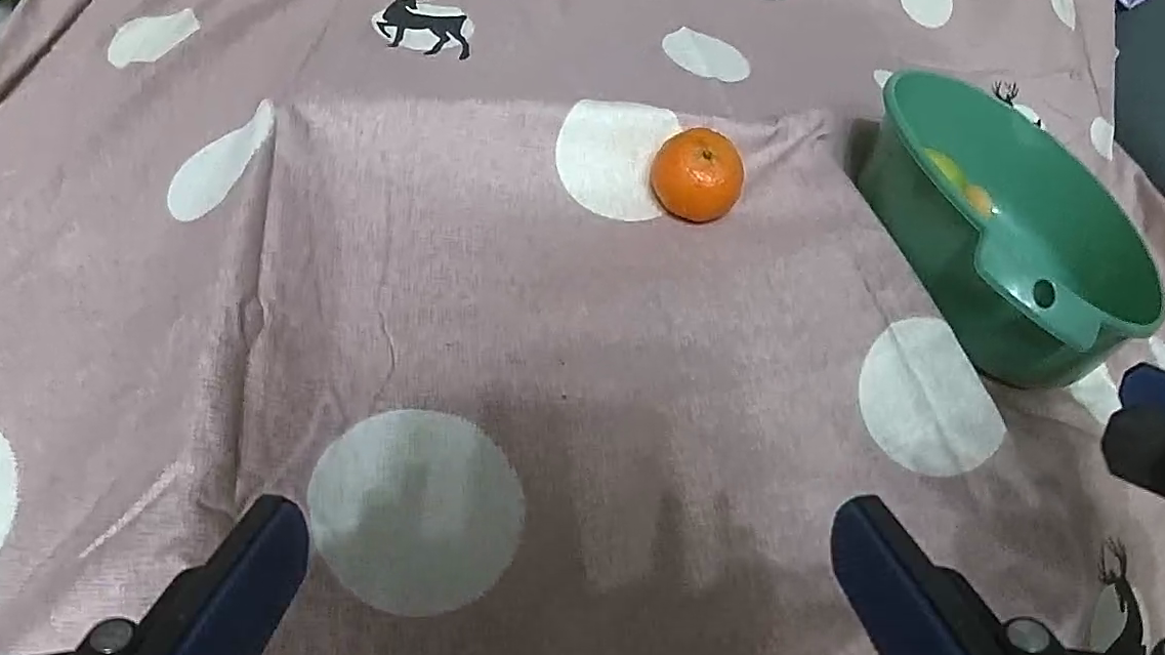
Operator: Horizontally in the photo, is the path from the green bowl @ column 1049, row 279 to the orange @ column 697, row 177 to the right or to the left?
Robot: left
Operator: If the robot picked up the orange @ column 697, row 177, which way would it have to carry it in the image to reach the green bowl @ column 1049, row 279, down or up?
Robot: down
Operator: Quick one: the orange @ column 697, row 177 narrower than 4 inches? (yes/no)
Robot: Yes
